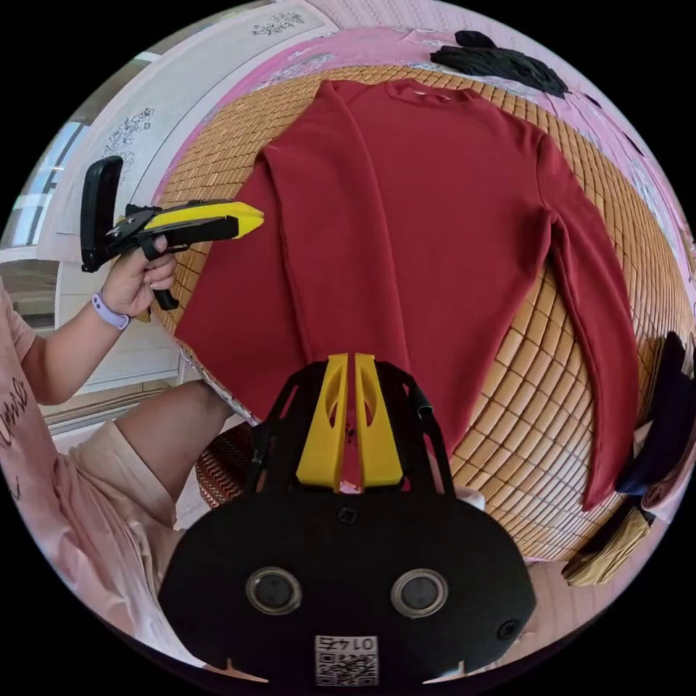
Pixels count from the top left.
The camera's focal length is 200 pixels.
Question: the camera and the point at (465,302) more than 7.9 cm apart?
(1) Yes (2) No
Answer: 1

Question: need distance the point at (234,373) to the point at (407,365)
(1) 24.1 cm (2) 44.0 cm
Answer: 1

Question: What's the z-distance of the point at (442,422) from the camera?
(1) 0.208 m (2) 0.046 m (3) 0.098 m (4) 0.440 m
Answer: 1

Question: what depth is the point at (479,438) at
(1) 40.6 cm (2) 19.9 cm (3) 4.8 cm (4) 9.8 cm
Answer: 2

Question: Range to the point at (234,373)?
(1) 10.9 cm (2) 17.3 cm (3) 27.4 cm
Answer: 3

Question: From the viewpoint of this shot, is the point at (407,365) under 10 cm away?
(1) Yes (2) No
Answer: 2

